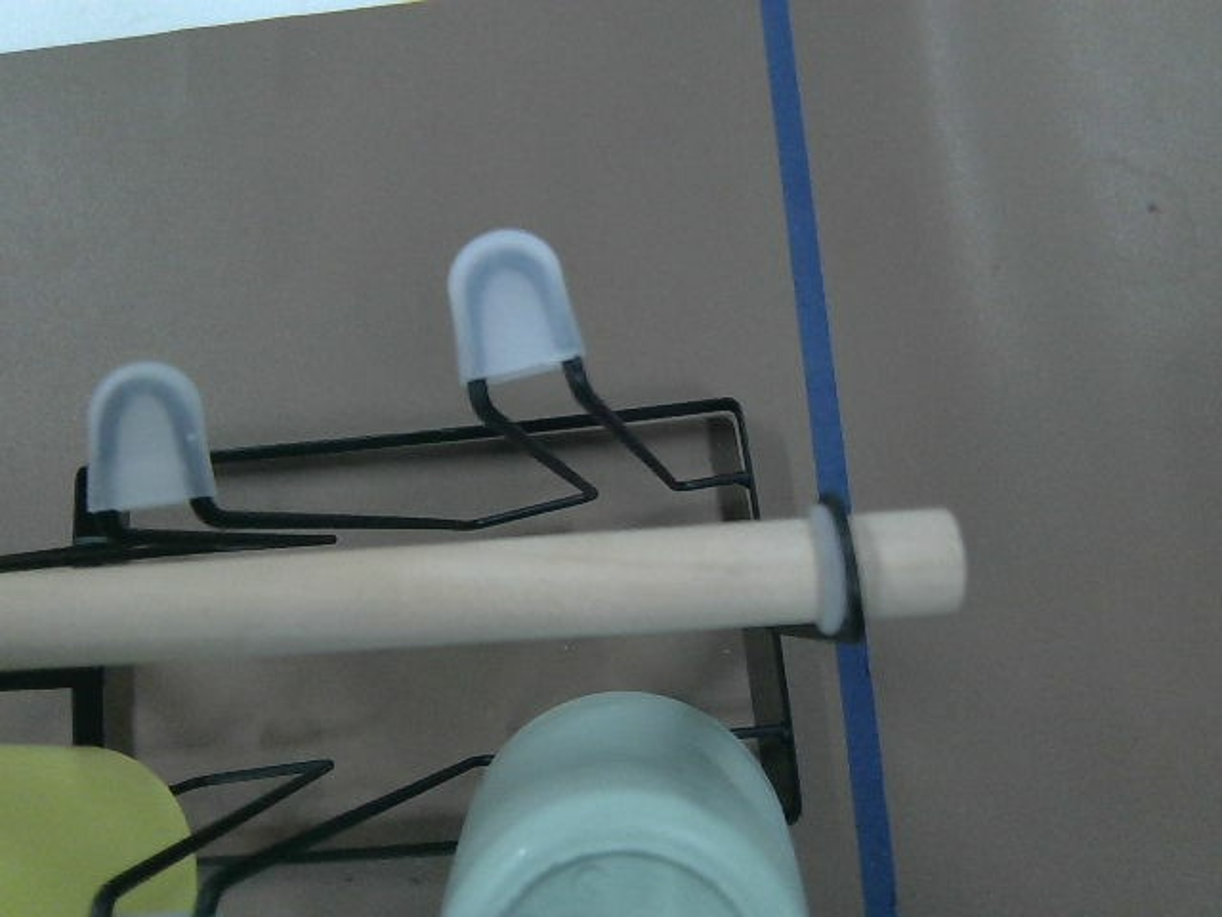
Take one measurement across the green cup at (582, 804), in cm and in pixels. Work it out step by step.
True size ≈ 6.1 cm
Opposite edges: (472, 804), (778, 804)
Size in the image = 778 - 472 = 306 px
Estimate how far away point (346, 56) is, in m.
0.34
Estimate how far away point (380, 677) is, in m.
0.29
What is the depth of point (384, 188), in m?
0.33
